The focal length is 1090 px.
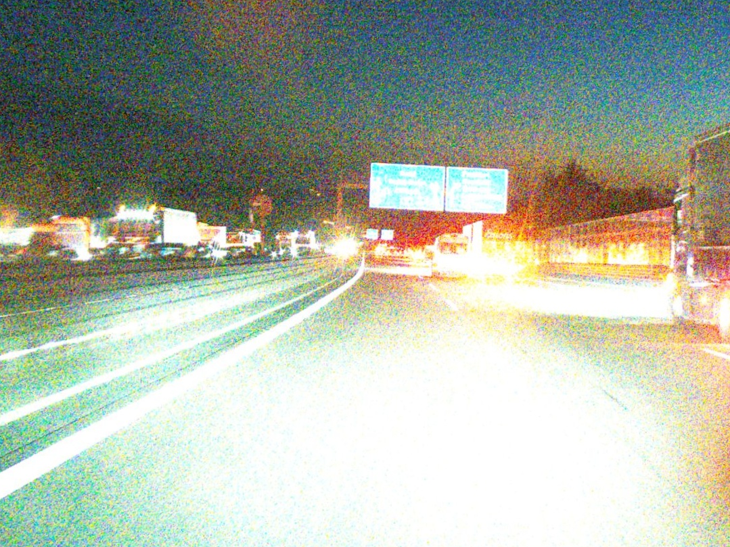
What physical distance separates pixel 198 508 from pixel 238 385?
610 cm

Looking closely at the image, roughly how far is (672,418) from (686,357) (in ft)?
21.6

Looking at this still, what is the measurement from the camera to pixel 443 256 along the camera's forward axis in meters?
63.9

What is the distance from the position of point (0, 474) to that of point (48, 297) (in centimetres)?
507

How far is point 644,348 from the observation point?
18.0 meters

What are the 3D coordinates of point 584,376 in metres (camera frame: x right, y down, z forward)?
(2.77, 1.25, 13.68)

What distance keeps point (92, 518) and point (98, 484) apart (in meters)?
0.94

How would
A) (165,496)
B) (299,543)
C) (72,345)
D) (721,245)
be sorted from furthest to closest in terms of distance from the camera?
(721,245) > (72,345) > (165,496) > (299,543)

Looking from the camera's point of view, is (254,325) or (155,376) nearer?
(155,376)

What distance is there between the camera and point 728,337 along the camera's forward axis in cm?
2044

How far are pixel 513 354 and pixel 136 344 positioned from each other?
561 centimetres

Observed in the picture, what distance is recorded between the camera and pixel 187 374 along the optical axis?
13752 mm

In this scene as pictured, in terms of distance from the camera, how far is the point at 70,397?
11543 mm

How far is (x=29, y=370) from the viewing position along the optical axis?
1242 cm

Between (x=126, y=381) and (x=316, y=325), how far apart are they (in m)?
9.97

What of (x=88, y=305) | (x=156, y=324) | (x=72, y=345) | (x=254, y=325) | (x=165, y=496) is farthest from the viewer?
(x=254, y=325)

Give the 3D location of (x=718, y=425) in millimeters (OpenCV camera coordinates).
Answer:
(3213, 1329, 9730)

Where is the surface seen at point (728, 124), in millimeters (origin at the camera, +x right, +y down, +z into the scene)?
(6887, -2686, 20094)

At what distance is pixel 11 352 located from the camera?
12.2m

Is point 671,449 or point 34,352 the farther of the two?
point 34,352

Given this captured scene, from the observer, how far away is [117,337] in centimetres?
1632

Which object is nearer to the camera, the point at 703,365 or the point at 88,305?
the point at 88,305

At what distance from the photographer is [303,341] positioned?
62.3 ft
